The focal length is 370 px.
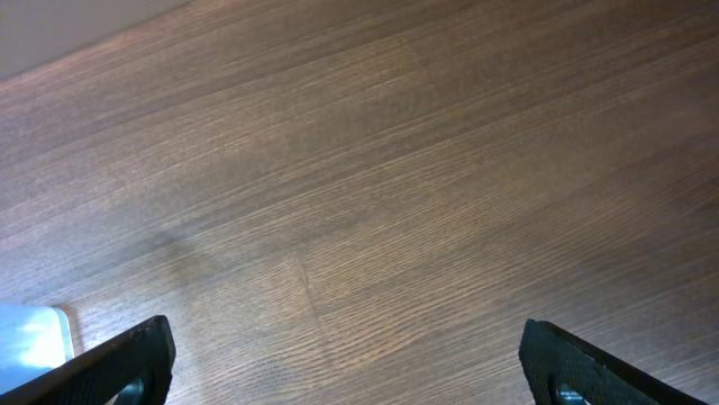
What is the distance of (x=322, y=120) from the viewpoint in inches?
13.13

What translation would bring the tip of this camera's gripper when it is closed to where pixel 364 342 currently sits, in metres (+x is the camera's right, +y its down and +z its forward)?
(0.007, 0.073, 0.182)

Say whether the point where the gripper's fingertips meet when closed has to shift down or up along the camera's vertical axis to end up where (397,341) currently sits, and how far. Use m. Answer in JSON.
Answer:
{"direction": "down", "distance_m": 0.071}

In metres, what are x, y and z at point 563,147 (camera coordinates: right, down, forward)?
(0.179, -0.046, 0.313)

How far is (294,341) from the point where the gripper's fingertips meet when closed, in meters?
0.205

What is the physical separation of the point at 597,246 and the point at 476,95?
0.162m

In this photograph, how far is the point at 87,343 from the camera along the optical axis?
288 millimetres

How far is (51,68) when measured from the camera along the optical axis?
36.8cm

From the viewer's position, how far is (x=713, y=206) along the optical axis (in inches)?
11.47

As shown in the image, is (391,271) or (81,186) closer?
(391,271)

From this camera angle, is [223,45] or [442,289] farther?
[223,45]

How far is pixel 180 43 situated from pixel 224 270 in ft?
0.784

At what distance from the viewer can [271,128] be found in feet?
1.096

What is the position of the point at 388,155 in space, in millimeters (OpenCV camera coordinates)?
(28, -40, 320)

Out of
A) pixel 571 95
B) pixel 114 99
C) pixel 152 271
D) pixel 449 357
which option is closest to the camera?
pixel 449 357

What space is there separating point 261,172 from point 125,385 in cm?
25.8

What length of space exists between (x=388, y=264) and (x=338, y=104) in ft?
0.504

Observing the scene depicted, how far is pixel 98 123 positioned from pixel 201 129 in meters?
0.105

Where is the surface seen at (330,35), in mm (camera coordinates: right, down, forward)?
(-25, -164, 361)

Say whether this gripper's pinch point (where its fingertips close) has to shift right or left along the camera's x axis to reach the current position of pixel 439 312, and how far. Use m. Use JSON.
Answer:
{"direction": "right", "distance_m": 0.065}

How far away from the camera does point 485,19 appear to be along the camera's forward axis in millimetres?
355

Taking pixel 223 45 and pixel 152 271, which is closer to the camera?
pixel 152 271

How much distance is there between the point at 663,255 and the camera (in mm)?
283

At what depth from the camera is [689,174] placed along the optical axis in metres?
0.300

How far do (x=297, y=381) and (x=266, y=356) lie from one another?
3.0cm

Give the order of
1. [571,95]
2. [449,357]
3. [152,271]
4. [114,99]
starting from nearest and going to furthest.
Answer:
[449,357]
[152,271]
[571,95]
[114,99]

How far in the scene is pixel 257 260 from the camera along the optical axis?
300 millimetres
